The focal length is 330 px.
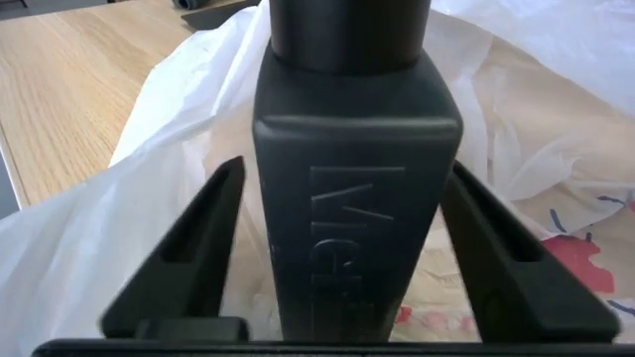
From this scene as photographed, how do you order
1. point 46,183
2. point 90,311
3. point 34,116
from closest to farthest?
point 90,311 → point 46,183 → point 34,116

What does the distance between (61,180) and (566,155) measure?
0.289 meters

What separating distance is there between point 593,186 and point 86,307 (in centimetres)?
24.1

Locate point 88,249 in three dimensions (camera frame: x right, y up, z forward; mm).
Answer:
(-114, -35, 161)

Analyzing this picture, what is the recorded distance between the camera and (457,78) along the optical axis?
17.9cm

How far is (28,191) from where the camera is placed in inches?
7.64

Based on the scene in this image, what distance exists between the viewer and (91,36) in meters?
0.393

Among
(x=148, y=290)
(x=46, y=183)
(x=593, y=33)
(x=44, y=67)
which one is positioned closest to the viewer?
(x=148, y=290)

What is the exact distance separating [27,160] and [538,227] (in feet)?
1.012

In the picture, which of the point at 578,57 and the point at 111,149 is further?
the point at 111,149

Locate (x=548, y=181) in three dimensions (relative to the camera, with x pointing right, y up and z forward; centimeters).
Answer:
(11.7, -0.1, 16.3)

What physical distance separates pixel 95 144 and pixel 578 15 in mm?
276

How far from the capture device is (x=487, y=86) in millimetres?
183

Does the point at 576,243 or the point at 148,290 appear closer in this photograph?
the point at 148,290

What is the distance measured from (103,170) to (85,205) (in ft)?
0.109

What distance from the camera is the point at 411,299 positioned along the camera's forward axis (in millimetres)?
128

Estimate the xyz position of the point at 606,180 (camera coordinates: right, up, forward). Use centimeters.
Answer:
(14.0, -0.1, 15.5)

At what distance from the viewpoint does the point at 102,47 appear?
365mm

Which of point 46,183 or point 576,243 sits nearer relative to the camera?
point 576,243

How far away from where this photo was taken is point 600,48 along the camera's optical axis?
117mm

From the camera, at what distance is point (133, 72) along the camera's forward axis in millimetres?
313

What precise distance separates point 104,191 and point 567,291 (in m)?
0.214

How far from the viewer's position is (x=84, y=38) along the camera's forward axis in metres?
0.388
